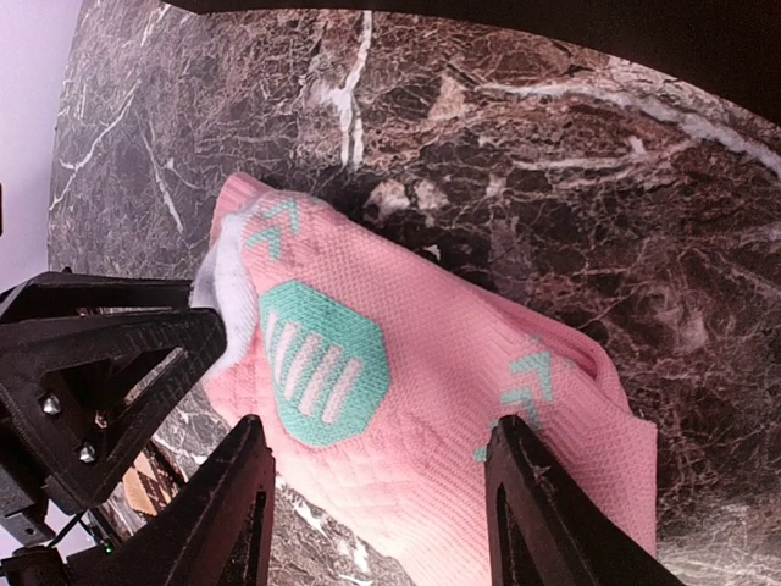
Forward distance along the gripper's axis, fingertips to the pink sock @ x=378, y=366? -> Approx. 3.0 centimetres.
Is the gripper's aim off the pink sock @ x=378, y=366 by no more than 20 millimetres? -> Yes.
